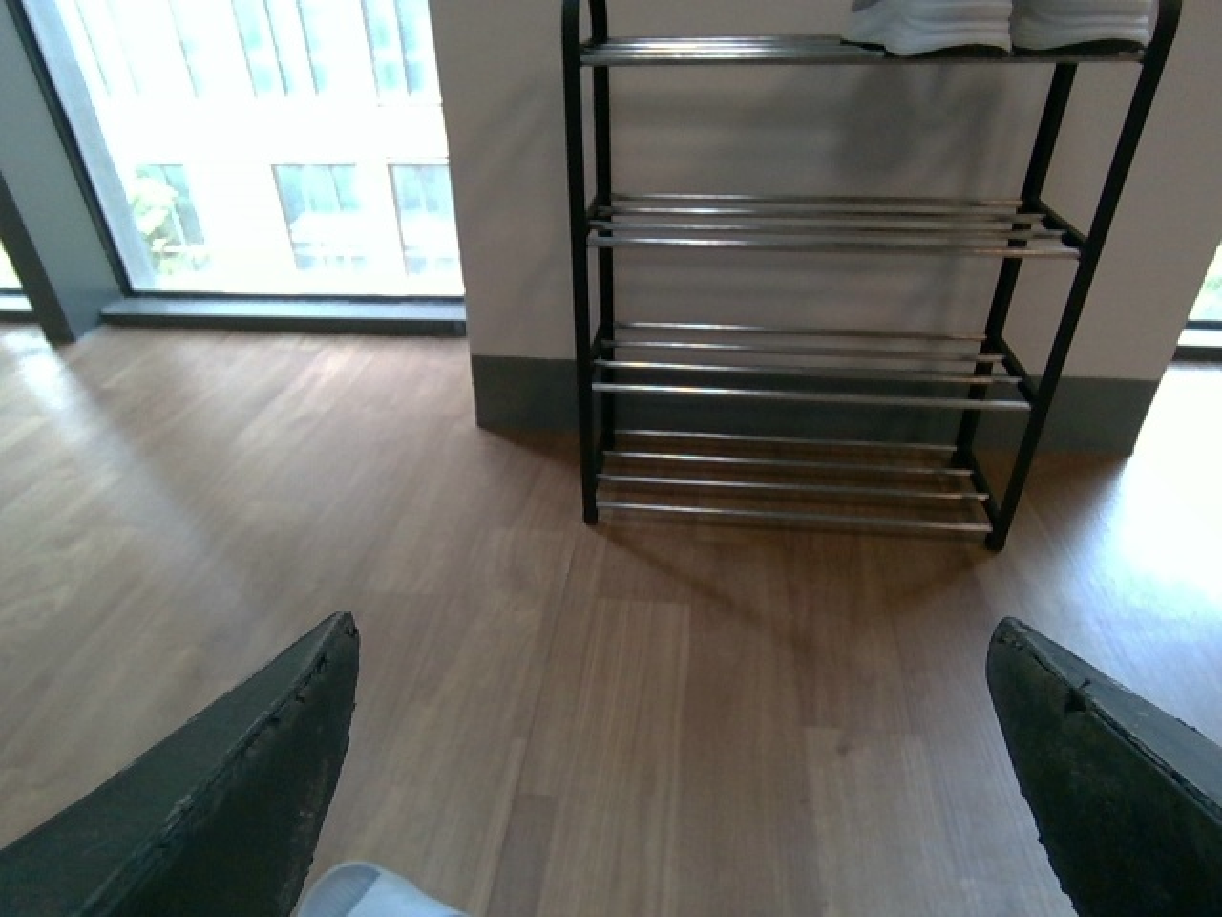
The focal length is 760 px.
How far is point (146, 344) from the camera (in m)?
1.457
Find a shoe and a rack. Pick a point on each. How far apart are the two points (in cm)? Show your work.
Shoe: pixel (1033, 29), depth ~ 57.7 cm
Rack: pixel (923, 486), depth ~ 99.7 cm
Offset across the image ~ 37.0 cm
Depth offset = 99.7 - 57.7 = 42.0 cm
Total distance = sqrt(offset across the image**2 + depth offset**2) = sqrt(37.0**2 + 42.0**2) = 56.0 cm
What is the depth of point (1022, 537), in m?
0.897
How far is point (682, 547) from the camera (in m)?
0.906
